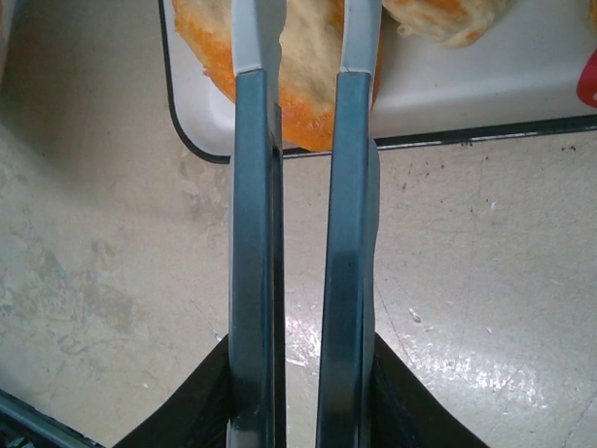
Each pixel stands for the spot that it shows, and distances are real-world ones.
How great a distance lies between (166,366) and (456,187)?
0.887 feet

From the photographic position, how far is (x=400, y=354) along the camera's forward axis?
22.6cm

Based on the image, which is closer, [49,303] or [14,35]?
[14,35]

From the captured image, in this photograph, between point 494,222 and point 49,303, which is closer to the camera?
point 494,222

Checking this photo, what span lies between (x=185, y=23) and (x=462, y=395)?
0.794 ft

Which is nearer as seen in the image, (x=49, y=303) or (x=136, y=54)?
(x=136, y=54)

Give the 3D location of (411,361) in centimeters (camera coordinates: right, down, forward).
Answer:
(6.6, 8.1, 22.4)

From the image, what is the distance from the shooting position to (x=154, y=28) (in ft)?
0.894

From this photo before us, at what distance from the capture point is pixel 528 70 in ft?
0.568

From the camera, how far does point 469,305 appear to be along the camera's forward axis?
0.204 m

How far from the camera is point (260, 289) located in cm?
7.8

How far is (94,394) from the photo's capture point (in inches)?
14.90

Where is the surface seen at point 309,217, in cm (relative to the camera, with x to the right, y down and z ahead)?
(0.7, -0.4, 23.9)

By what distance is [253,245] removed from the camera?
0.262ft

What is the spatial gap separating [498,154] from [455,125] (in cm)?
2.5

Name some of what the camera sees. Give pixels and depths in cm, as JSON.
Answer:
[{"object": "strawberry-print tray", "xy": [529, 78], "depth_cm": 17.3}, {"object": "orange roll", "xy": [310, 97], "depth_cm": 17.2}]

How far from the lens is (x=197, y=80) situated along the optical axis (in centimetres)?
25.1

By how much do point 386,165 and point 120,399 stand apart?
33.2 cm
